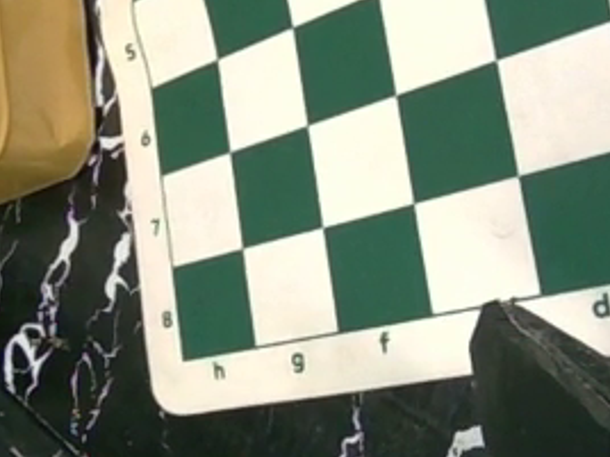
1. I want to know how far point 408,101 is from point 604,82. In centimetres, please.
6.5
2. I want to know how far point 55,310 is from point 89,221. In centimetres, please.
4.4
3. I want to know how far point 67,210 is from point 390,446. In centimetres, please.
18.5
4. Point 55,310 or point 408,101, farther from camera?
point 55,310
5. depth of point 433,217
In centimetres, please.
31.9
